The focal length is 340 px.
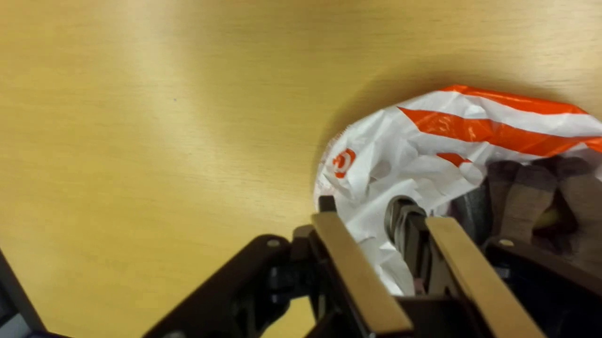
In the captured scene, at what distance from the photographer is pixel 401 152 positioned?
1.136 feet

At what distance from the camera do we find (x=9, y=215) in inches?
27.39

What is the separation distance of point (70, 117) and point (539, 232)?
614mm

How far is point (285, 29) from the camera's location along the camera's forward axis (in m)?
0.36

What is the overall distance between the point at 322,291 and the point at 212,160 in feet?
1.27

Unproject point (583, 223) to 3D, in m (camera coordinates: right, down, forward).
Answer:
(0.235, 0.044, 0.289)

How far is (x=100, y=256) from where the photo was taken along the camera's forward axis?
66.2cm

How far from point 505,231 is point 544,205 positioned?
3.8cm

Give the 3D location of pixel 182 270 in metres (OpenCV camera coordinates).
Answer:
(-0.212, 0.175, 0.606)

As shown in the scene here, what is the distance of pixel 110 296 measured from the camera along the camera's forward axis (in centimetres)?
71.9

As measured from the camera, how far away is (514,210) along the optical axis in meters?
0.30

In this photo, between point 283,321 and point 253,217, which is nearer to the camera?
point 253,217

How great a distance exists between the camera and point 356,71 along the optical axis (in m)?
0.36

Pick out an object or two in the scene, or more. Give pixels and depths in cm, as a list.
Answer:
- yellow container (548, 222): 32.1 cm
- duster (474, 211): 34.7 cm

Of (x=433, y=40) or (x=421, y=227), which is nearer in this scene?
(x=421, y=227)

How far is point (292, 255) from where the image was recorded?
0.12 metres

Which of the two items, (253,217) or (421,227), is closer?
(421,227)

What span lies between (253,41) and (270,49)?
0.068 feet
